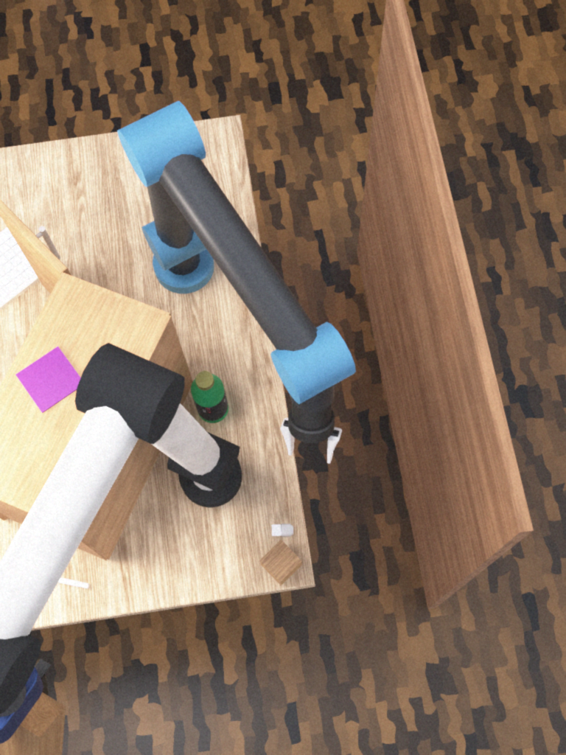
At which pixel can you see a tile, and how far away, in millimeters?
(49, 379), 1375 millimeters

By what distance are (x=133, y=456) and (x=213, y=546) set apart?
0.748 feet

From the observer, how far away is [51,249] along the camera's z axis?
163.7cm

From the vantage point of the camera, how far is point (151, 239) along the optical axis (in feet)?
5.289

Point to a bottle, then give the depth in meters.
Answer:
[209,397], 1.555 meters

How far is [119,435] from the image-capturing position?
0.983 metres

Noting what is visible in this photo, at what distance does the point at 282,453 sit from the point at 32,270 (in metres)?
0.601

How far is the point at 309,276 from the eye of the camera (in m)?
2.546

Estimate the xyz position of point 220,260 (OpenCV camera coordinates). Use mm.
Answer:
(-89, -167, 1314)

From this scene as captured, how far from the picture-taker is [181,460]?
4.293ft

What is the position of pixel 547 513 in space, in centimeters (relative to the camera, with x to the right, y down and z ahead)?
(66.5, 34.1, 230.7)

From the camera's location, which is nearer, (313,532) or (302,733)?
(302,733)

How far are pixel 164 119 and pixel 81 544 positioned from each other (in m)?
0.673

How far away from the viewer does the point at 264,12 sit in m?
2.862

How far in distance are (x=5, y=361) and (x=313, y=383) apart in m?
0.684

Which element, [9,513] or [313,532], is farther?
[313,532]

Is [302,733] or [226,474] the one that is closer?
[226,474]

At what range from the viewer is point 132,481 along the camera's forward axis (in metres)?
1.544

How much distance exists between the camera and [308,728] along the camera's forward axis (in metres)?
2.147
